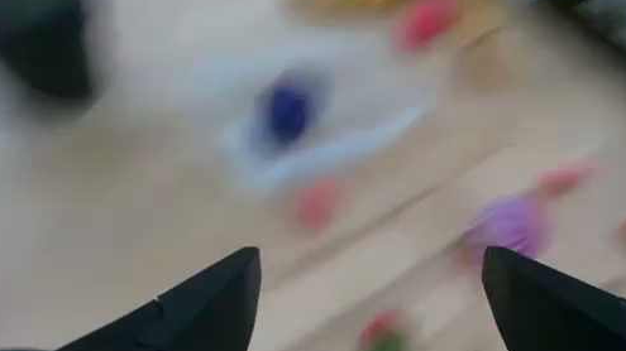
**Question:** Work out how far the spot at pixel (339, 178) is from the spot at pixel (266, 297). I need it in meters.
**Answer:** Taking depth into account, the spot at pixel (339, 178) and the spot at pixel (266, 297) are 0.117 meters apart.

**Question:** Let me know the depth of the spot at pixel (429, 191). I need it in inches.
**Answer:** The estimated depth of the spot at pixel (429, 191) from the camera is 13.6 inches.

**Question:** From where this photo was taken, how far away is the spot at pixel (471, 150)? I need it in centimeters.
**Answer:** The spot at pixel (471, 150) is at a depth of 38.1 centimeters.

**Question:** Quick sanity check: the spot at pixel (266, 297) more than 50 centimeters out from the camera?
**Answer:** no

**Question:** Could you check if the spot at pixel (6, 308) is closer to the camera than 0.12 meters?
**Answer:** no

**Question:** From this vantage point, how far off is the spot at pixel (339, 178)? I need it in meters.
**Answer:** The spot at pixel (339, 178) has a depth from the camera of 0.342 meters.

